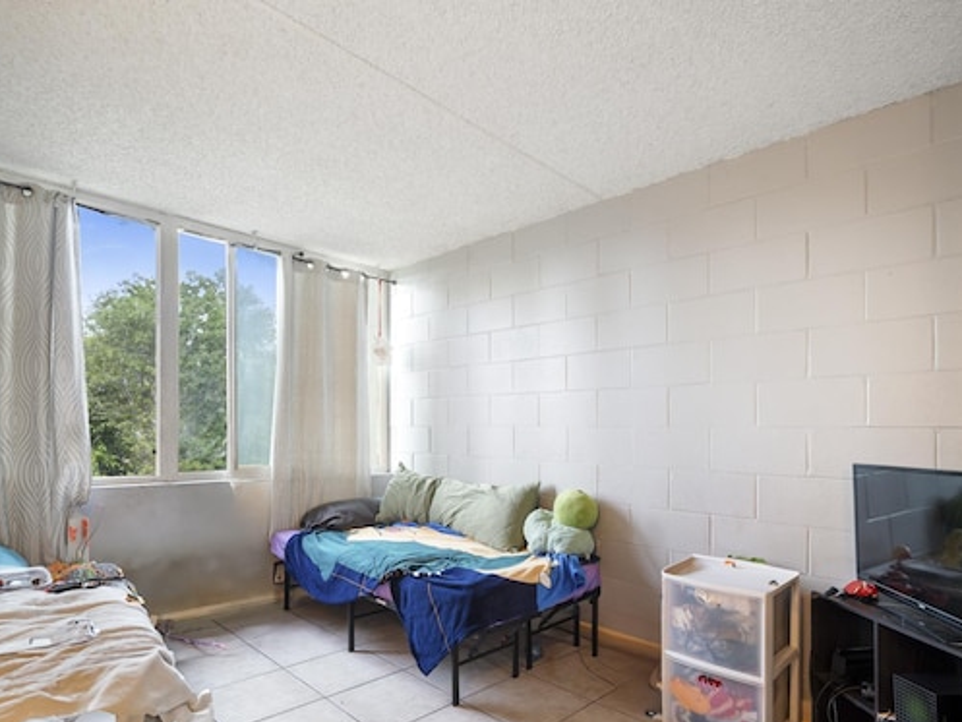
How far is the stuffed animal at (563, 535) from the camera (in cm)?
284.4
